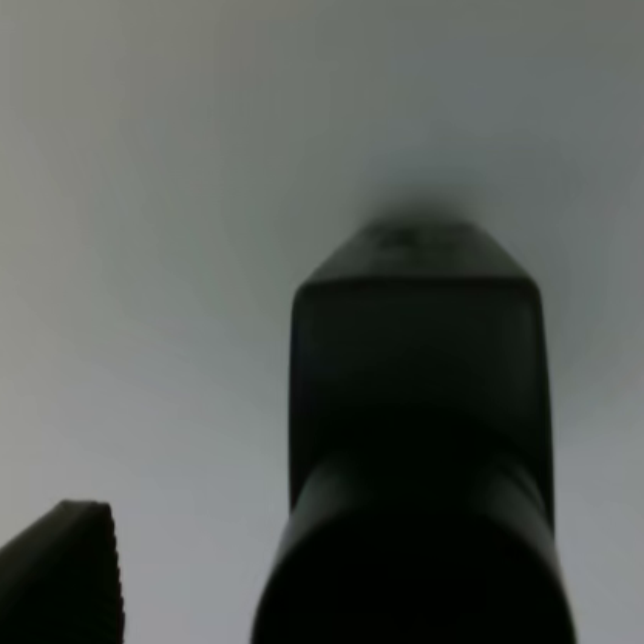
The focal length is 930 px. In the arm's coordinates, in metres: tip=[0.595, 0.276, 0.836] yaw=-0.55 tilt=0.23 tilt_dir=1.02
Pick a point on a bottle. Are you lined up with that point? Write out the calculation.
Bottle: at (420, 385)
Spot straight below the gripper: (422, 526)
Offset right in the image ≈ 0.000 m
Offset up in the image ≈ 0.015 m
Image right, in the arm's axes = (cos(yaw), sin(yaw)) = (cos(-0.55), sin(-0.55)) = (0.853, -0.523)
Image up, in the arm's axes = (-sin(yaw), cos(yaw)) = (0.523, 0.853)
Move = offset right · image right + offset up · image up = 0.000 · (0.853, -0.523) + 0.015 · (0.523, 0.853) = (0.008, 0.013) m
Target = tip + move = (0.595, 0.276) + (0.008, 0.013) = (0.603, 0.289) m
Length of the move = √(0.008² + 0.013²) = 0.015 m
Lined up (within 0.02 m)? 0.015 < 0.02, so yes
